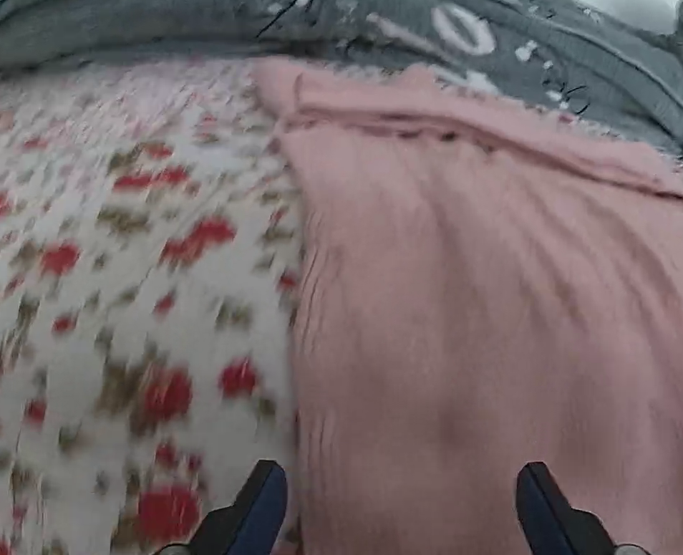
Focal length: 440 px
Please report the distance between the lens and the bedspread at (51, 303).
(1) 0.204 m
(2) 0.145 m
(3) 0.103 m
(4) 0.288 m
2
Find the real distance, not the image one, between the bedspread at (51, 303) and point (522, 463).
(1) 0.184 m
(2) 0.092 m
1
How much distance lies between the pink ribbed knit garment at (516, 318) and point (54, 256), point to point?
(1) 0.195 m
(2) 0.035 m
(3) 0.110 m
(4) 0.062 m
1
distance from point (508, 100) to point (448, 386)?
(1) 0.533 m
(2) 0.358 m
1
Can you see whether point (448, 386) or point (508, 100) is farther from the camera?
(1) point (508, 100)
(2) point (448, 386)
1
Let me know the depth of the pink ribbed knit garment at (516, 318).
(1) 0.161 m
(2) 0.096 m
1
